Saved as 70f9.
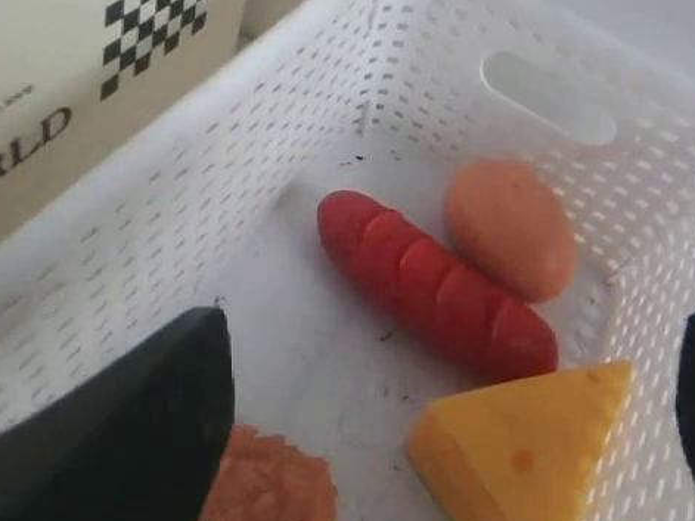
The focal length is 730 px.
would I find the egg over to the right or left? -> right
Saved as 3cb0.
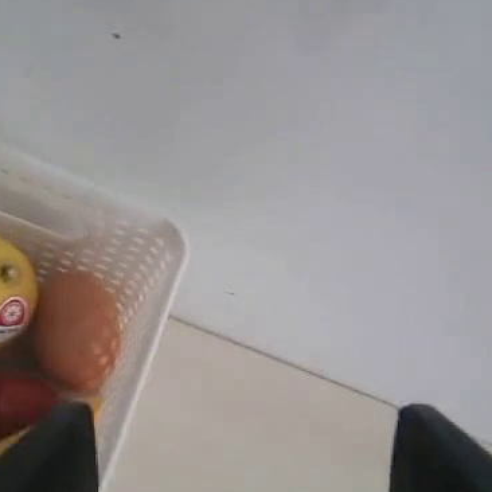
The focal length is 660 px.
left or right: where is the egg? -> left
